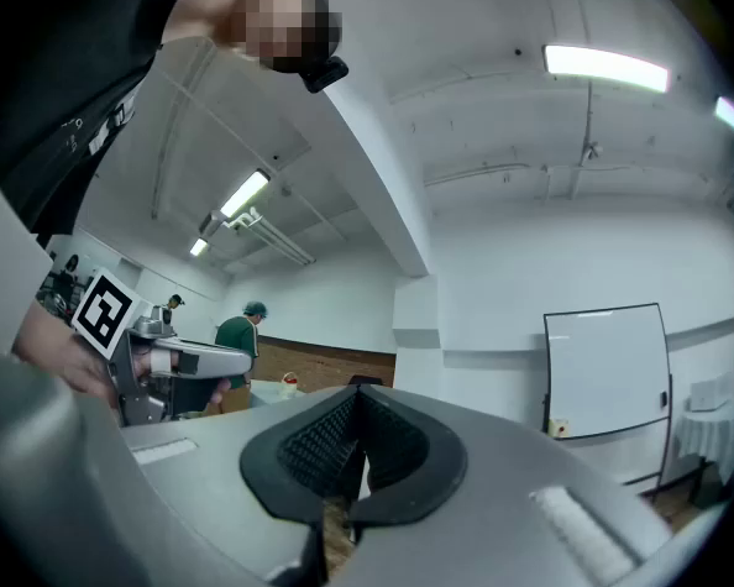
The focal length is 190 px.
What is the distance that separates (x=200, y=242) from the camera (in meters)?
3.235

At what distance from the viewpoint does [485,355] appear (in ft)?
4.761

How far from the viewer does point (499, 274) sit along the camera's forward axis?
1.553 m

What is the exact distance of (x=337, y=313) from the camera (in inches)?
93.86

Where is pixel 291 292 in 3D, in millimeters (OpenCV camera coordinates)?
(-1351, -24, 3150)

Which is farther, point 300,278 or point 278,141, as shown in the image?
point 300,278

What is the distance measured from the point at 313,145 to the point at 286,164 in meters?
1.608

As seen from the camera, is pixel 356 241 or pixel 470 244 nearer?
pixel 470 244

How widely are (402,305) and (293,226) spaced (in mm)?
2457

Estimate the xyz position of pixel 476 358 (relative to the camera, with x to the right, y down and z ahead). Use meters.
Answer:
(0.970, 0.575, 1.477)

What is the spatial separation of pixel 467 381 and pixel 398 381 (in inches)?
24.07

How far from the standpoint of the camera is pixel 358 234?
2838 mm

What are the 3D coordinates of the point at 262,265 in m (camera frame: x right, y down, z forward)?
(-2.654, -0.732, 4.306)

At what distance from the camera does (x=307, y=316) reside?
2655 mm

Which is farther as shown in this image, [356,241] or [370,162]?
[356,241]

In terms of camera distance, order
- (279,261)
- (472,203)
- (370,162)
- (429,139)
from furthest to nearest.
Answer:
(279,261)
(472,203)
(429,139)
(370,162)

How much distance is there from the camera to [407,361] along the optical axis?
1618 millimetres

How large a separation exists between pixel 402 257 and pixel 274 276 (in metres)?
3.165

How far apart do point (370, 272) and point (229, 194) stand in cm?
267.4

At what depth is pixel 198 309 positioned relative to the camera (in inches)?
161.49

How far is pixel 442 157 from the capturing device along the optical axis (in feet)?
5.568

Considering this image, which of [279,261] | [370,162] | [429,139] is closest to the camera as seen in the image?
[370,162]

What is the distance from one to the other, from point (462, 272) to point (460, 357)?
32.45 inches
